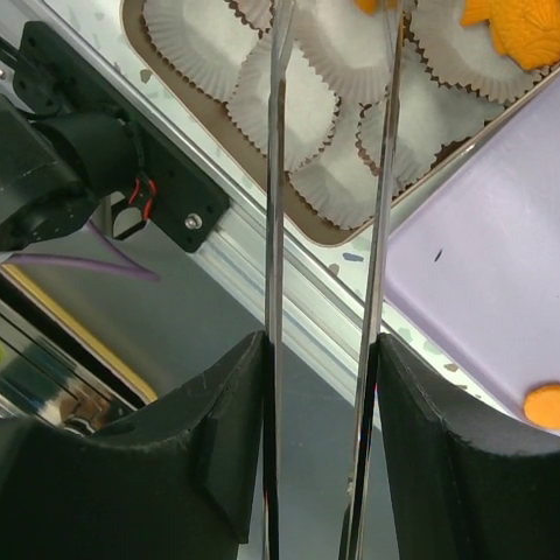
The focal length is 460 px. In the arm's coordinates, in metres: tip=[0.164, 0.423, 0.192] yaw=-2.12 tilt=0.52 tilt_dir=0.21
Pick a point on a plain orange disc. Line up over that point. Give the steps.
Plain orange disc: pixel (553, 407)
Going straight down, the gripper lands at: (426, 189)
Offset right in the image ≈ 0.109 m
Offset up in the image ≈ -0.149 m
Image right, in the arm's axes = (cos(yaw), sin(yaw)) = (cos(-2.12), sin(-2.12)) = (-0.522, -0.853)
Image up, in the arm's axes = (-sin(yaw), cos(yaw)) = (0.853, -0.522)
Move = offset right × image right + offset up × image up = 0.109 × (-0.522, -0.853) + (-0.149) × (0.853, -0.522) = (-0.184, -0.015) m
Target = tip + move = (0.164, 0.423) + (-0.184, -0.015) = (-0.020, 0.408) m
Length of the move = √((-0.184)² + (-0.015)²) = 0.185 m
Lined up to begin with (within 0.02 m)? 0.185 ≥ 0.02, so no
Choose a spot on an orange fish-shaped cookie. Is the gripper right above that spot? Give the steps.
Orange fish-shaped cookie: pixel (532, 32)
Going straight down, the gripper lands at: (426, 189)
Offset right in the image ≈ 0.046 m
Offset up in the image ≈ 0.089 m
Image right, in the arm's axes = (cos(yaw), sin(yaw)) = (cos(-2.12), sin(-2.12)) = (-0.522, -0.853)
Image up, in the arm's axes = (-sin(yaw), cos(yaw)) = (0.853, -0.522)
Move = offset right × image right + offset up × image up = 0.046 × (-0.522, -0.853) + 0.089 × (0.853, -0.522) = (0.052, -0.086) m
Target = tip + move = (0.164, 0.423) + (0.052, -0.086) = (0.216, 0.337) m
Length of the move = √(0.052² + (-0.086)²) = 0.100 m
Lined up (within 0.02 m)? 0.100 ≥ 0.02, so no
